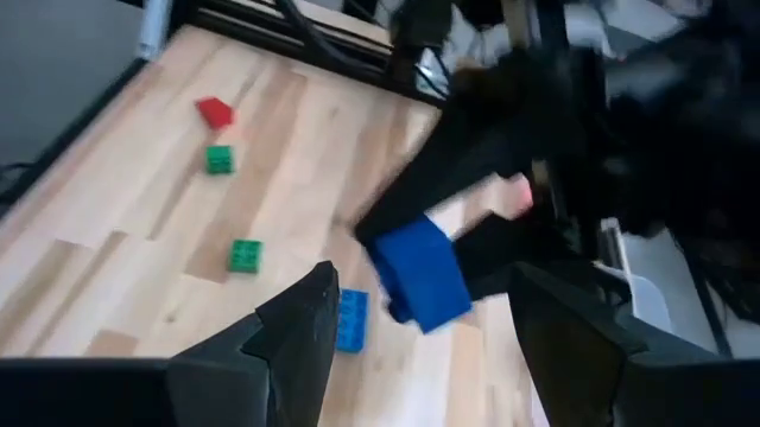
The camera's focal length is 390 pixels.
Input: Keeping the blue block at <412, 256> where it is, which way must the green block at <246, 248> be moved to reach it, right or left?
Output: right
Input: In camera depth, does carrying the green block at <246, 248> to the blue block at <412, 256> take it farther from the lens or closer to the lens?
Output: closer
